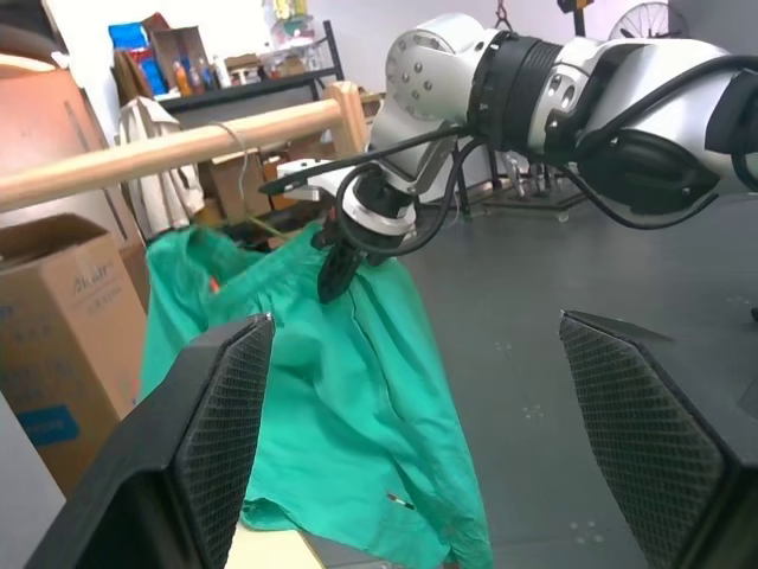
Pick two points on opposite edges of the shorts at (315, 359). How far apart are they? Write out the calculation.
Actual size ≈ 25.0 cm
Endpoints: (315, 222), (315, 535)
Size in pixels = 535 - 222 = 313 px
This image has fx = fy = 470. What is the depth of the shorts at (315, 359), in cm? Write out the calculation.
Distance from the camera = focal length × actual size / size in pixels = 470 × 25.0 / 313 = 37.5 cm
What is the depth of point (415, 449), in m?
0.391
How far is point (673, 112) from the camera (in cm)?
22.9
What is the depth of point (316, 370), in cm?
39.2
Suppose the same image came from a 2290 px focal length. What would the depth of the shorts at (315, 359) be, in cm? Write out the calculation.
Distance from the camera = focal length × actual size / size in pixels = 2290 × 25.0 / 313 = 182.9 cm
